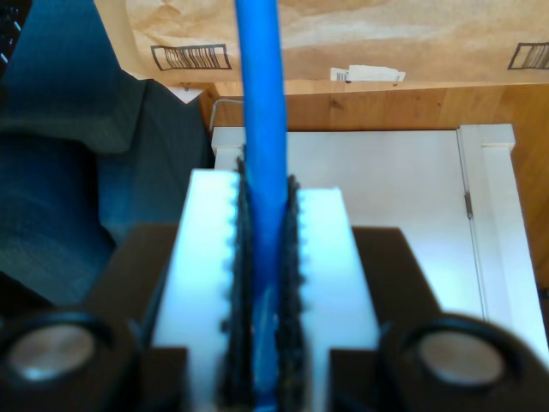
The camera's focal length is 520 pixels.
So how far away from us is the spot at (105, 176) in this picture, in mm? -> 1138 mm
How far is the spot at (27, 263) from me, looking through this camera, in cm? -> 101.5 cm
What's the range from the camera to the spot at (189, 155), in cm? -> 173.5 cm
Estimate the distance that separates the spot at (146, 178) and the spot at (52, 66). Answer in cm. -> 31.4 cm
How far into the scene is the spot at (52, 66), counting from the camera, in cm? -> 108.9 cm
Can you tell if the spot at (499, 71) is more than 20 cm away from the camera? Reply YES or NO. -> YES
